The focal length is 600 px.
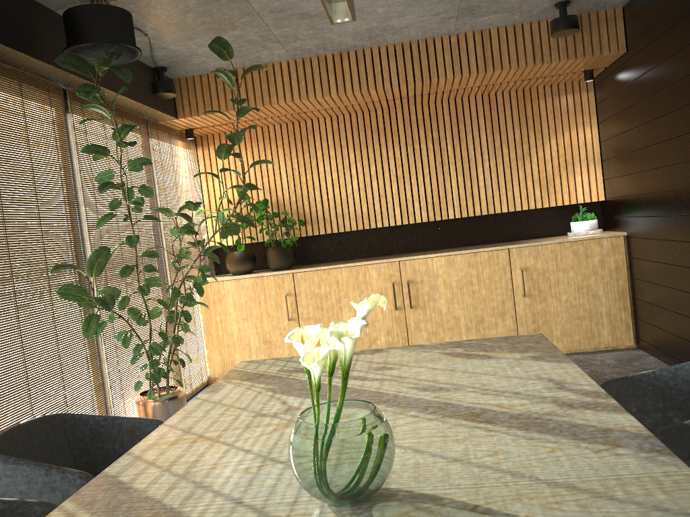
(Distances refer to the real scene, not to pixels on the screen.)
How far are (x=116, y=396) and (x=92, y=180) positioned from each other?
183cm

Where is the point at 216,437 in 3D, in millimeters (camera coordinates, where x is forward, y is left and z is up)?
(2292, 492, -689)

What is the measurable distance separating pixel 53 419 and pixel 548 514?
246 centimetres

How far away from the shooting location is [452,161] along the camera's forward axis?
23.7 feet

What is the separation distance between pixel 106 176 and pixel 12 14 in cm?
142

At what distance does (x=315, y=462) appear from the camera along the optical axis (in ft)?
4.98

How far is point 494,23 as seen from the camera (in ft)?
19.2

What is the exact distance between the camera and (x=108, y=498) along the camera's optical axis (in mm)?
1838

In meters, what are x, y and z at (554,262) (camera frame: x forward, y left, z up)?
(6.57, -2.30, -0.04)

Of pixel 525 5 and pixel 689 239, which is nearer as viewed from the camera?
pixel 689 239

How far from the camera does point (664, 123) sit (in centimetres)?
520

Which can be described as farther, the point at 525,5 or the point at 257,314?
the point at 257,314

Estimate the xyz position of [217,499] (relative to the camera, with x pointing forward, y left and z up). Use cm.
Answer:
(173, 37, -70)

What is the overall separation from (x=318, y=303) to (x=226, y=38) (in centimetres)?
303

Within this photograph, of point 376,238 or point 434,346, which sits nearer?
point 434,346

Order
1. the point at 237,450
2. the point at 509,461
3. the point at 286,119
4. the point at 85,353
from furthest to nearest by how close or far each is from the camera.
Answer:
the point at 286,119
the point at 85,353
the point at 237,450
the point at 509,461

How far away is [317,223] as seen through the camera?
24.6ft

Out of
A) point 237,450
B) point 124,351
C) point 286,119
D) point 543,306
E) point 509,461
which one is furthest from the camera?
point 286,119

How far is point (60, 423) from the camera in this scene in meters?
2.97

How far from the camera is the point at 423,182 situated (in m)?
7.49

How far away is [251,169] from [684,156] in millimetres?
4773

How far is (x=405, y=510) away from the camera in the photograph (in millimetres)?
1532

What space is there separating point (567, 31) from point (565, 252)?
7.56ft
